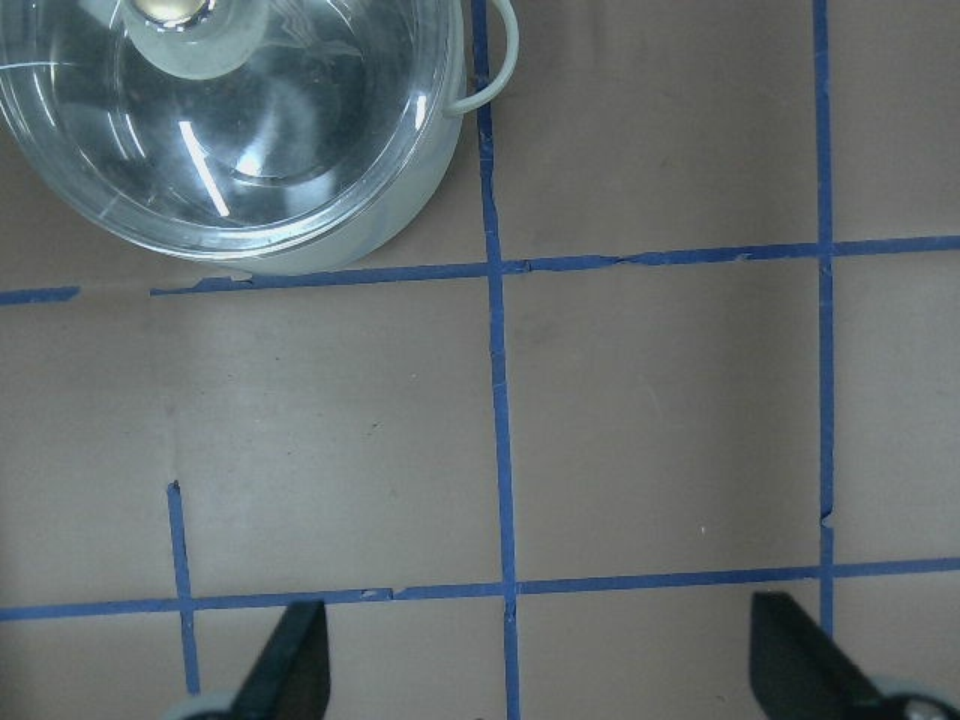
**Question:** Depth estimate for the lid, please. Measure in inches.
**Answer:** 17.5

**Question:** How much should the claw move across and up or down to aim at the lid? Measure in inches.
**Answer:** left 7.4 and up 7.1

